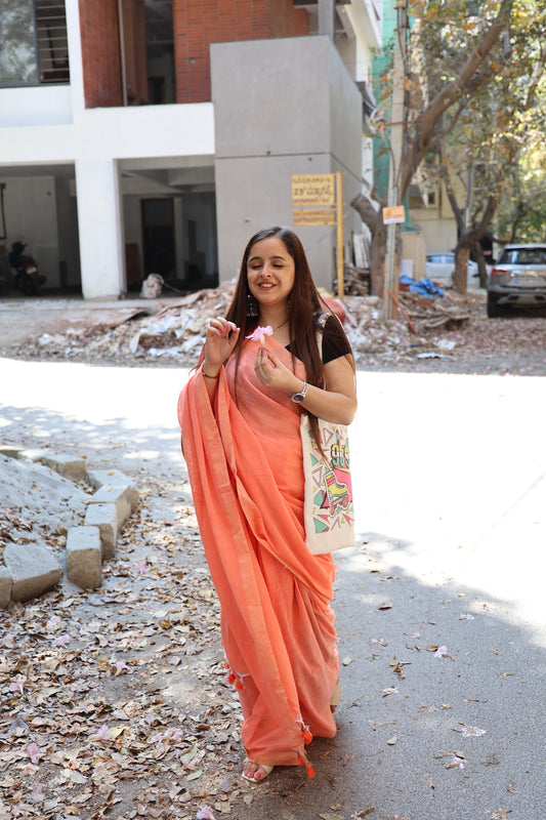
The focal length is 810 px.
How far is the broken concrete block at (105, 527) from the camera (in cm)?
500.0
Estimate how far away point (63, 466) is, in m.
6.176
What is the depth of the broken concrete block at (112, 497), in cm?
555.5
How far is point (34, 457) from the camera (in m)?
6.223
